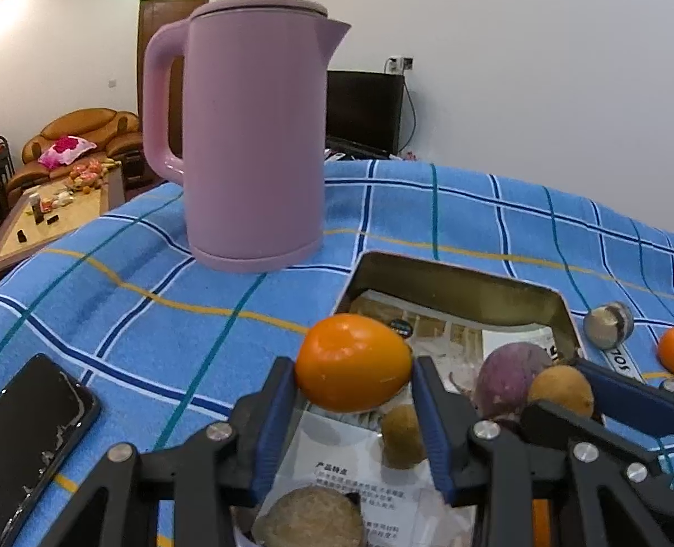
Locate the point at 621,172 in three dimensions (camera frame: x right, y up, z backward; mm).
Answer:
(1123, 415, -966)

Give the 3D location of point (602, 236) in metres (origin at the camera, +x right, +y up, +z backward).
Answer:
(0.345, 0.051, -0.347)

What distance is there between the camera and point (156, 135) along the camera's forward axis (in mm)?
287

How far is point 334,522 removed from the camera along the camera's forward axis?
0.09 meters

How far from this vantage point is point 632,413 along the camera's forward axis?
84 millimetres

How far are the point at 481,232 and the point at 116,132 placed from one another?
143.53 inches

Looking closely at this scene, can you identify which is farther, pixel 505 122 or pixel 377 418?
pixel 505 122

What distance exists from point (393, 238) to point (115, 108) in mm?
4202

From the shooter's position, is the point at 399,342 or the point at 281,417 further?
the point at 399,342

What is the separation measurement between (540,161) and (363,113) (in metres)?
1.00

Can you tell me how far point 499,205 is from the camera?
367 mm

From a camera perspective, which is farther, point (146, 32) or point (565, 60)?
point (146, 32)

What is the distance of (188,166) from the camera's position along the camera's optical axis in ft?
0.86

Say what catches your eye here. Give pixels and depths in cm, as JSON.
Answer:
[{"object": "tin", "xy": [453, 284], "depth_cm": 23.5}]

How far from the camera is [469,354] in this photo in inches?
8.52

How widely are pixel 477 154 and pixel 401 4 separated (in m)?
0.99

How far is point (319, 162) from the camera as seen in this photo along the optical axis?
0.29 meters

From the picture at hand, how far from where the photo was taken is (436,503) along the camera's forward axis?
12.9 cm
